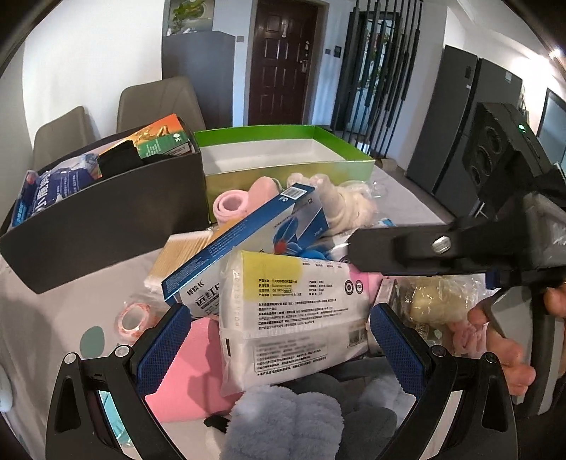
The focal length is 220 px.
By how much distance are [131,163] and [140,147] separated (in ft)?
0.186

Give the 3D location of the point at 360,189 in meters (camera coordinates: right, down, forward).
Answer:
(0.098, -0.064, 0.250)

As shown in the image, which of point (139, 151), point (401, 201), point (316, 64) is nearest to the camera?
point (139, 151)

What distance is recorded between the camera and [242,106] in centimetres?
253.5

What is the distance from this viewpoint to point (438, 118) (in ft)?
5.146

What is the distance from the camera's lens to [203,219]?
9.59 inches

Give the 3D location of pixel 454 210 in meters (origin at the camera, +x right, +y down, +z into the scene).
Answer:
(1.823, -0.334, 1.738)

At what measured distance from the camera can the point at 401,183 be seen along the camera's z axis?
2.090m

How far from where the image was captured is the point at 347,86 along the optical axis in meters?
2.524

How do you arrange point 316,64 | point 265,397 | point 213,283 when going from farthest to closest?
point 316,64 > point 213,283 > point 265,397

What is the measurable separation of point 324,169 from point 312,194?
0.422 ft

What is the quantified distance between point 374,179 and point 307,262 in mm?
356

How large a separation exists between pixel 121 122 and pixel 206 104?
56.8 cm

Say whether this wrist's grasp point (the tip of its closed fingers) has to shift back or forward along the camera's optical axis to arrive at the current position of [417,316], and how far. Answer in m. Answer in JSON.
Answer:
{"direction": "forward", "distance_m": 0.027}

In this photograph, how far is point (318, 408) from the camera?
78mm

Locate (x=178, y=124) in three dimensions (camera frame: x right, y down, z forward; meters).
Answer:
(-0.143, -0.164, 0.249)

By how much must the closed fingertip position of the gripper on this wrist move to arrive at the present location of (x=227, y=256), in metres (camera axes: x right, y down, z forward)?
(-0.034, -0.025, 0.005)

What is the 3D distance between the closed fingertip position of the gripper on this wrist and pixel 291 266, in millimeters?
21

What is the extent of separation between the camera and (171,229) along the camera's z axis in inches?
8.94

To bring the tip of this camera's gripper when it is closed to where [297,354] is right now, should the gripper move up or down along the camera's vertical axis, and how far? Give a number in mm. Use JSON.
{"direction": "down", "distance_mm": 33}

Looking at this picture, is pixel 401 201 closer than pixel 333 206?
No

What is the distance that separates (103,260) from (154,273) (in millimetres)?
84

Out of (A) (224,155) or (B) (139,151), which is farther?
(A) (224,155)

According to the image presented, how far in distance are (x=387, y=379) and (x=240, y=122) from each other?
318.1 cm

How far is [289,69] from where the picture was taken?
240.6 centimetres

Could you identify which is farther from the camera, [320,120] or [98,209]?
[320,120]

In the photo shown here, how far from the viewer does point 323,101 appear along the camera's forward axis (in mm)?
2828
